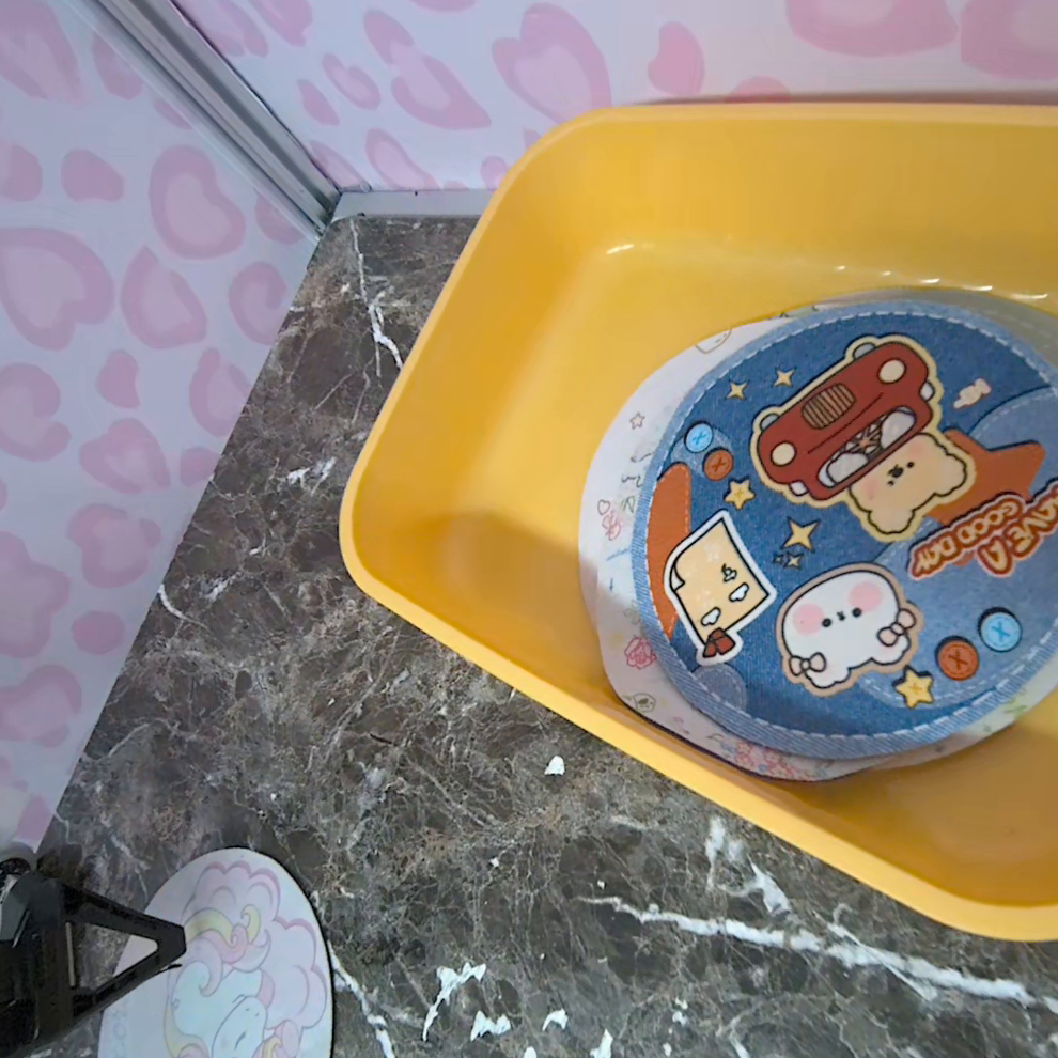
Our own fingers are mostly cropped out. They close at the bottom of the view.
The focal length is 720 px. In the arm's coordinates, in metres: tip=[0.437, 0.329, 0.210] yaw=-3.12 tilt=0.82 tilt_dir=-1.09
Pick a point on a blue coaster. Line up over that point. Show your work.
Blue coaster: pixel (871, 524)
Where the gripper would land: (860, 909)
Offset right in the image ≈ 0.017 m
Offset up in the image ≈ 0.136 m
Image right, in the arm's axes = (cos(yaw), sin(yaw)) = (cos(-3.12), sin(-3.12)) = (-1.000, -0.022)
Image up, in the arm's axes = (-sin(yaw), cos(yaw)) = (0.022, -1.000)
Move = offset right × image right + offset up × image up = 0.017 × (-1.000, -0.022) + 0.136 × (0.022, -1.000) = (-0.014, -0.136) m
New position = tip + move = (0.437, 0.329) + (-0.014, -0.136) = (0.423, 0.193) m
Length of the move = √((-0.014)² + (-0.136)²) = 0.137 m
Lined up already (within 0.02 m)? 0.137 ≥ 0.02, so no
